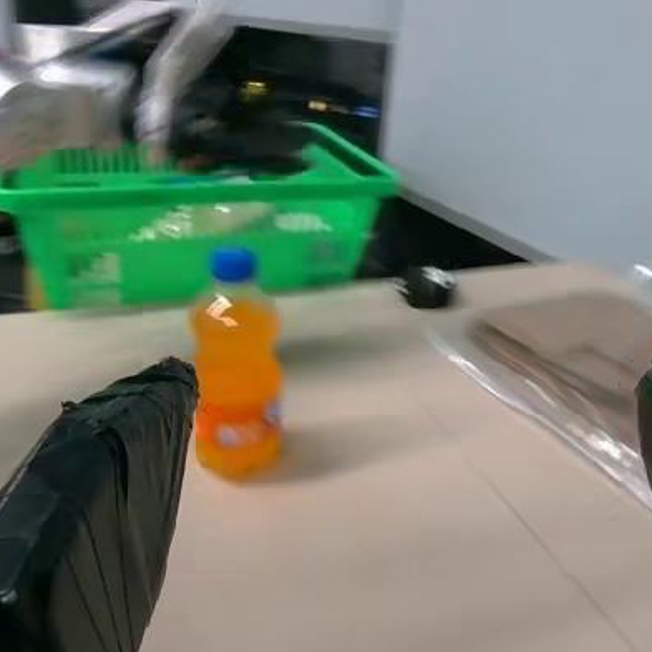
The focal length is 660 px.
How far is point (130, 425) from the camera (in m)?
0.076
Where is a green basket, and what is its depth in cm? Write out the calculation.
Location: (189, 211)
Opposite edges: (21, 237), (381, 199)
Apparent size = sqrt((381 - 21)^2 + (237 - 199)^2) = 362 px
Real size: about 34.7 cm
Distance = focal length * real size / apparent size = 660 * 34.7 / 362 = 63.3 cm
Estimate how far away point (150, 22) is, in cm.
42.7
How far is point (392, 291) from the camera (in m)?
0.698
